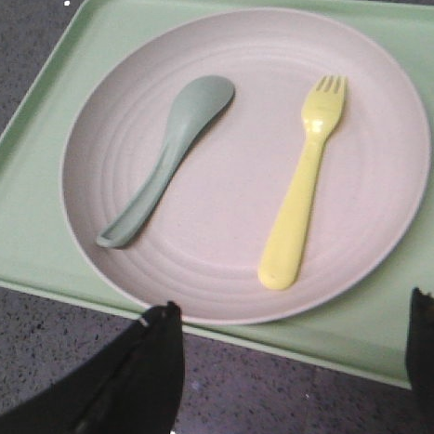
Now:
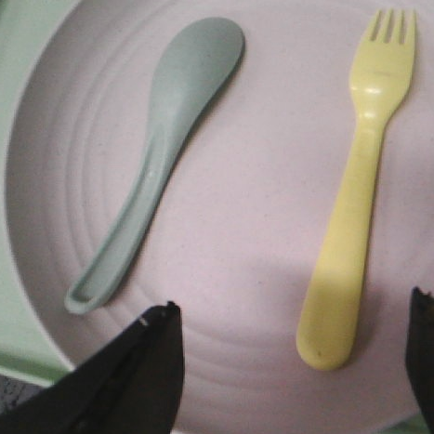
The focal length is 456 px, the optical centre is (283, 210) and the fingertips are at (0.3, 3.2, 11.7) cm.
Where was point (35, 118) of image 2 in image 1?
[87, 127]
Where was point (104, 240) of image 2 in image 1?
[126, 206]
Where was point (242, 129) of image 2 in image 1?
[229, 142]
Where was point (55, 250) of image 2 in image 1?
[91, 210]
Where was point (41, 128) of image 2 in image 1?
[90, 134]
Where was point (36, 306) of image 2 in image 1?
[78, 237]
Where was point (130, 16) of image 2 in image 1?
[158, 71]
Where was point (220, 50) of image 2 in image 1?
[217, 94]
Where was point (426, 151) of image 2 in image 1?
[350, 158]
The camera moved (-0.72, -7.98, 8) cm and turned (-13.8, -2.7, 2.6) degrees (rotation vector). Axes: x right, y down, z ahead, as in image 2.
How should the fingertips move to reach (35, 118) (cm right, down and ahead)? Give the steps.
In image 1: (87, 127)
Lens distortion: small
With the camera's turn undone = (87, 127) rotated by (13.8, 2.7, -2.6) degrees = (92, 18)
Disparity in y = 18 - 118 = -100 px
Pixels from centre = 18 - 210 = -192 px
Depth = (focal length × move down - pixels from centre × move ahead) / disparity = (456 × (-7.98) - (-192) × 8) / (-100) = (-3638.88 - (-1536)) / (-100) = -2102.88 / (-100) = 21.0 cm
Right of the camera = (x - centre x) × depth / focal length = (35 - 283) × 21.0 / 456 = -11.4 cm
Down from the camera = (y - centre y) × depth / focal length = (118 - 210) × 21.0 / 456 = -4.2 cm
From the fingertips = (right, down, depth) - fingertips = (-11.4, -4.2, 21.0) - (0.3, 3.2, 11.7) = (-11.7, -7.4, 9.3) cm
Between the fingers? no
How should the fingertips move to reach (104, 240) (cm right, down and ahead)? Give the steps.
In image 1: (126, 206)
Lens distortion: small
With the camera's turn undone = (126, 206) rotated by (13.8, 2.7, -2.6) degrees = (143, 102)
Disparity in y = 102 - 240 = -138 px
Pixels from centre = 102 - 210 = -108 px
Depth = (focal length × move down - pixels from centre × move ahead) / disparity = (456 × (-7.98) - (-108) × 8) / (-138) = (-3638.88 - (-864)) / (-138) = -2774.88 / (-138) = 20.1 cm
Right of the camera = (x - centre x) × depth / focal length = (104 - 283) × 20.1 / 456 = -7.9 cm
Down from the camera = (y - centre y) × depth / focal length = (240 - 210) × 20.1 / 456 = 1.3 cm
From the fingertips = (right, down, depth) - fingertips = (-7.9, 1.3, 20.1) - (0.3, 3.2, 11.7) = (-8.2, -1.9, 8.4) cm
Between the fingers? no
